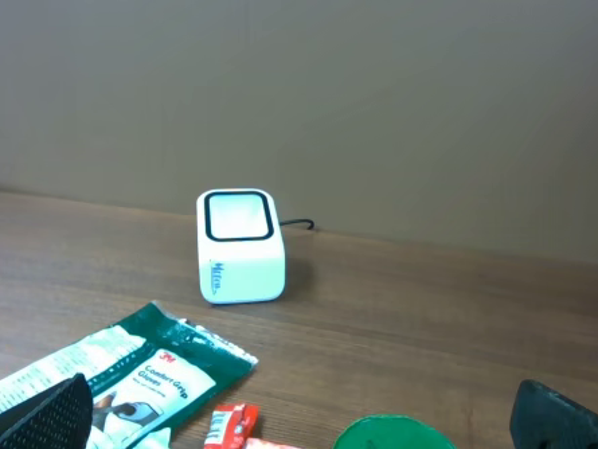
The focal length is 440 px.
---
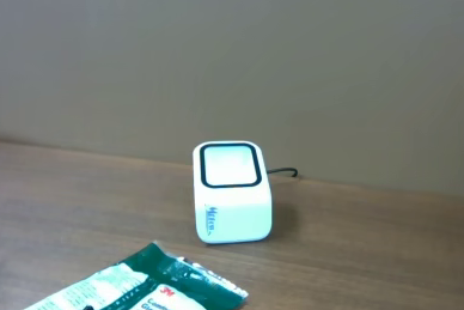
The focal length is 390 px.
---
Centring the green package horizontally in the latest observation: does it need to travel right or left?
right
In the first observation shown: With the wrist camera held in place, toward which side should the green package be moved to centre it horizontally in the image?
right
